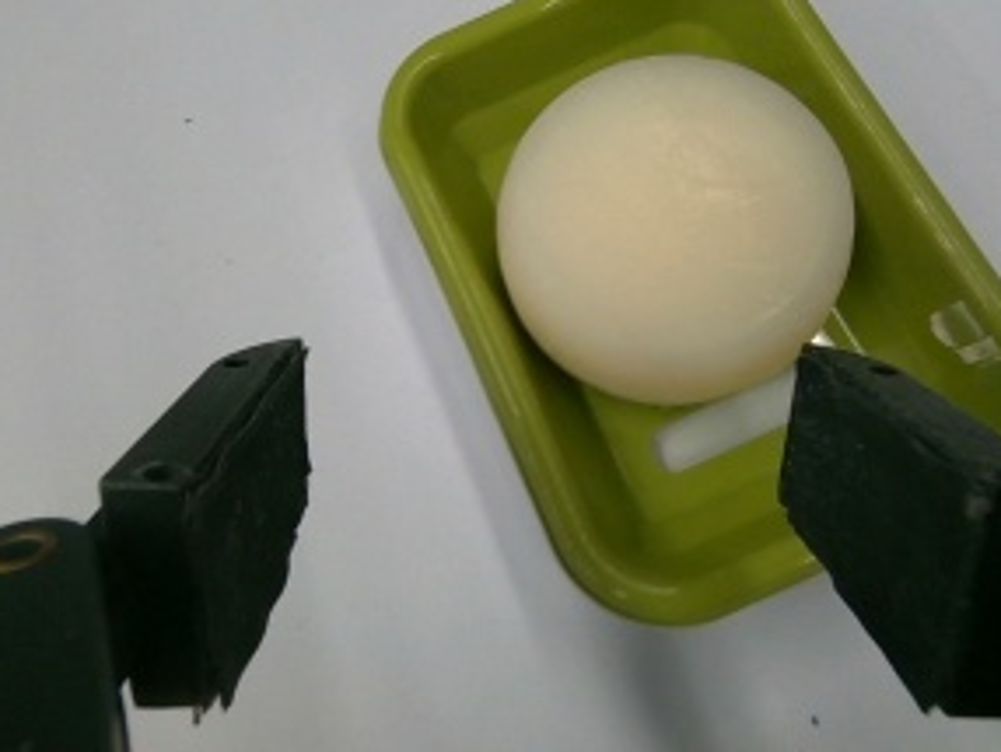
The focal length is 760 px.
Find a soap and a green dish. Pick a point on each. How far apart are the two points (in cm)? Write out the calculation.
Soap: pixel (677, 201), depth ≈ 13.7 cm
Green dish: pixel (677, 543), depth ≈ 15.3 cm
Difference in the image plane ≈ 6.6 cm
Depth difference = 15.3 - 13.7 = 1.6 cm
Distance = √(difference in the image plane² + depth difference²) = √(6.6² + 1.6²) = 6.8 cm
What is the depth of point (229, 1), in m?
0.225
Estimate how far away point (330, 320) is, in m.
0.192
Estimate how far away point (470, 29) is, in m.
0.166
